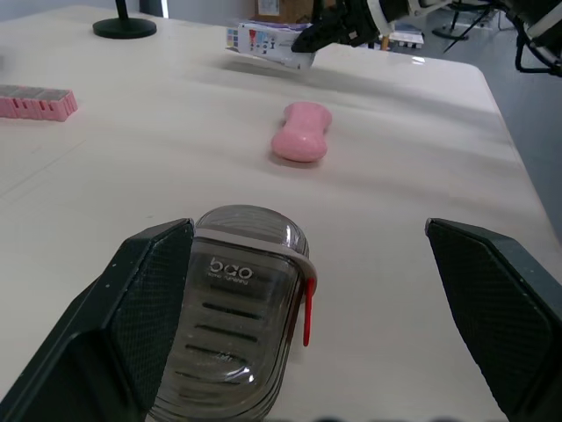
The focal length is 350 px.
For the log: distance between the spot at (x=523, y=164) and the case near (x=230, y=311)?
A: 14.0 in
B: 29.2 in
A
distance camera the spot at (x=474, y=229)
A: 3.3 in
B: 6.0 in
A
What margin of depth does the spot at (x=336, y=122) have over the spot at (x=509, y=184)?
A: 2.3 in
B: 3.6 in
A
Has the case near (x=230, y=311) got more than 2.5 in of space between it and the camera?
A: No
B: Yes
B
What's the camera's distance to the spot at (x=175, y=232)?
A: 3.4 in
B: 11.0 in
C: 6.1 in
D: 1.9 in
A
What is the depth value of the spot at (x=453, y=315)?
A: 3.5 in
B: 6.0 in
A
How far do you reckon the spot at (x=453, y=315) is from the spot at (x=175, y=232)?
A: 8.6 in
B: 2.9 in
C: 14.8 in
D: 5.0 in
B
